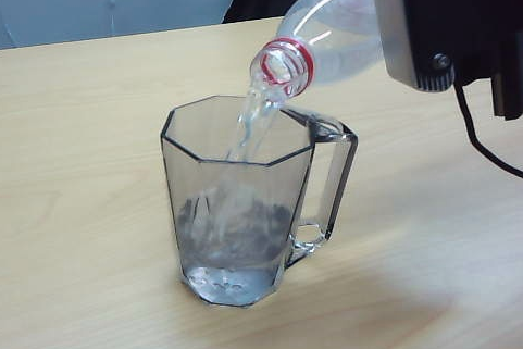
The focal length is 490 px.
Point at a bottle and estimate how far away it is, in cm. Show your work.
Location: (328, 36)
Opposite edges: (251, 72), (374, 10)
Apparent span = √((374 − 251)² + (72 − 10)²) = 138 px
Actual span ≈ 7.1 cm
Depth = focal length × actual span ÷ apparent span = 490 × 7.1 ÷ 138 = 25.2 cm
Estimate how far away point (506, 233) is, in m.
0.346
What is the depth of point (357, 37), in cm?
26.6
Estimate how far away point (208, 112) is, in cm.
28.3
